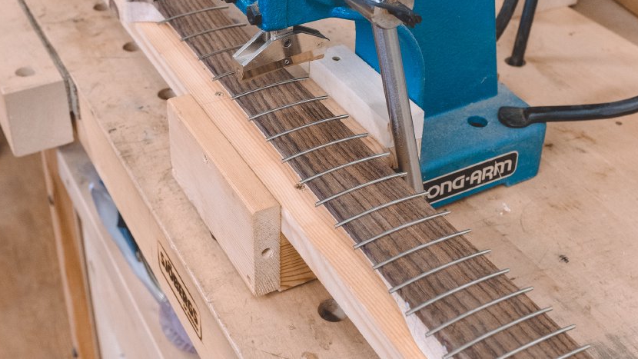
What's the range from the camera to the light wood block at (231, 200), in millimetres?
815 millimetres

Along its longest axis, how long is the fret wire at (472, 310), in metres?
0.072 metres

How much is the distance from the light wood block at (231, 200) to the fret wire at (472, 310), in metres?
0.193 metres

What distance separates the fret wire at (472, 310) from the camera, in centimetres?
72.8 centimetres

